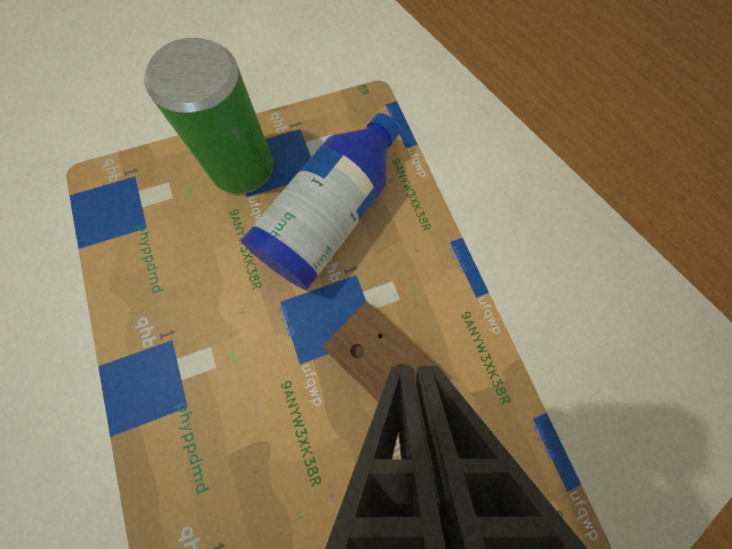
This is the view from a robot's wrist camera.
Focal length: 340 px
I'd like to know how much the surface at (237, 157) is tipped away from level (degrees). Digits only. 90
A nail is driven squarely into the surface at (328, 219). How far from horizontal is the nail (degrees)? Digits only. 52
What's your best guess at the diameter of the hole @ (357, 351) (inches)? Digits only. 0.5
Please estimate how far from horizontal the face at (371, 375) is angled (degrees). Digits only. 0
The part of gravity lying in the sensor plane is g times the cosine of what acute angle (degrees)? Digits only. 74
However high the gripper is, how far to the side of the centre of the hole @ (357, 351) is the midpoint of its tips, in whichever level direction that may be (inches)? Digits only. 1.0
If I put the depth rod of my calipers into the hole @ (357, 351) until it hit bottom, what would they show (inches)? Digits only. 0.3
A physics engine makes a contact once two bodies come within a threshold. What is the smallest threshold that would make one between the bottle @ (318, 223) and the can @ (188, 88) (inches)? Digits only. 1.6
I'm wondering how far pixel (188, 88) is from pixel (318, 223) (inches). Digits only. 5.1
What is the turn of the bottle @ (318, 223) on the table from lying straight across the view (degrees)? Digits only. 56
